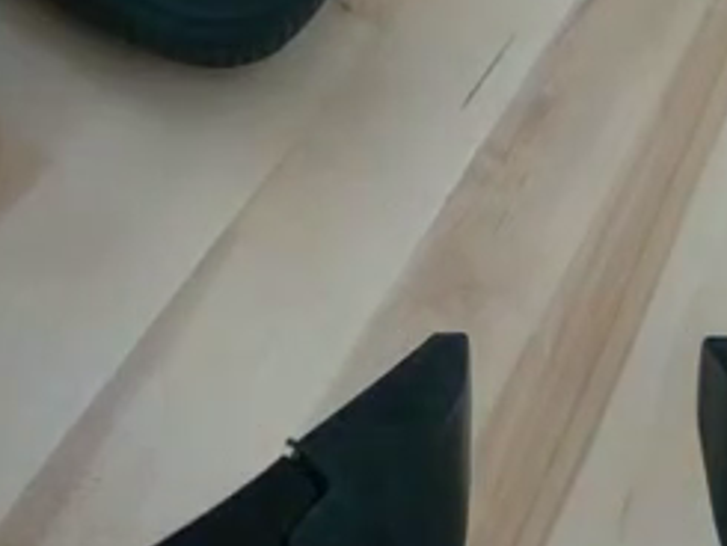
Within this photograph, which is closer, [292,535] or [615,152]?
[292,535]

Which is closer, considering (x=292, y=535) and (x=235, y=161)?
(x=292, y=535)

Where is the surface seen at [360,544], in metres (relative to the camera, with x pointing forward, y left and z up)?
(0.063, 0.000, -0.017)

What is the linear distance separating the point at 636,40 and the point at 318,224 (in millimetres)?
140

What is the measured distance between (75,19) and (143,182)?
52 millimetres

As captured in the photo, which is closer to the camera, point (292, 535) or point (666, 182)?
point (292, 535)

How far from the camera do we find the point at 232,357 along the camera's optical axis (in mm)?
288

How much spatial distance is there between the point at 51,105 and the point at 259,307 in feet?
0.267

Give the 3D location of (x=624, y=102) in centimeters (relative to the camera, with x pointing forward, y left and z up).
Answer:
(33.6, -9.5, 6.2)

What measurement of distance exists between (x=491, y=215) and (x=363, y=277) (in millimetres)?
47

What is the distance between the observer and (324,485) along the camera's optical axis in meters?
0.071

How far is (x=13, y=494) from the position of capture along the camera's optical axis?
0.257 m

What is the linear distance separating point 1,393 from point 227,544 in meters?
0.213

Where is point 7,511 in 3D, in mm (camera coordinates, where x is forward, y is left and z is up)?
(255, 86, -58)

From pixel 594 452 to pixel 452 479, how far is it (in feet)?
0.783

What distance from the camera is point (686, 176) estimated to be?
13.35 inches

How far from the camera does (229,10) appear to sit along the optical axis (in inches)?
10.44

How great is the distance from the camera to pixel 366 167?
0.313m

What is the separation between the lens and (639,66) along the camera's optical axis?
341mm

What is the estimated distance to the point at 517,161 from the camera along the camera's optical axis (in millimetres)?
319

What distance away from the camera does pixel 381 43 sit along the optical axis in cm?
31.6
